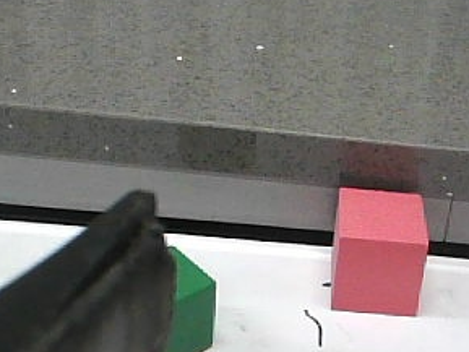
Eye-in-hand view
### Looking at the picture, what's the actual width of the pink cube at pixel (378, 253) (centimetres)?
roughly 6.0 cm

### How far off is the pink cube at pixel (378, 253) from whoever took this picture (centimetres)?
That's 52.2 cm.

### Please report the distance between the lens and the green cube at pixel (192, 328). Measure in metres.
Its depth is about 0.478 m.

